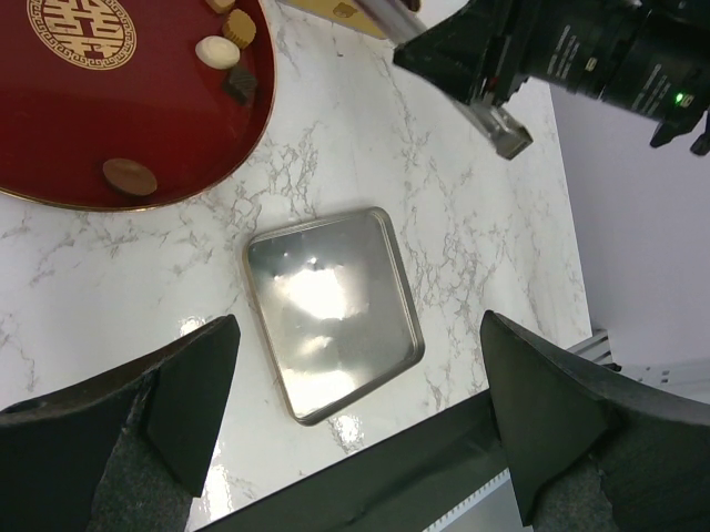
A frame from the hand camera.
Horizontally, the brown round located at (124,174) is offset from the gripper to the left.
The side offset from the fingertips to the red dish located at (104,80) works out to 19.6 centimetres left.
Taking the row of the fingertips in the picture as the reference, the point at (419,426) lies below it.
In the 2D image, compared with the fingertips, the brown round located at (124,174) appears higher.
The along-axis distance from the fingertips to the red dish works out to 24.2 centimetres.
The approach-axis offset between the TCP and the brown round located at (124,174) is 17.5 centimetres.
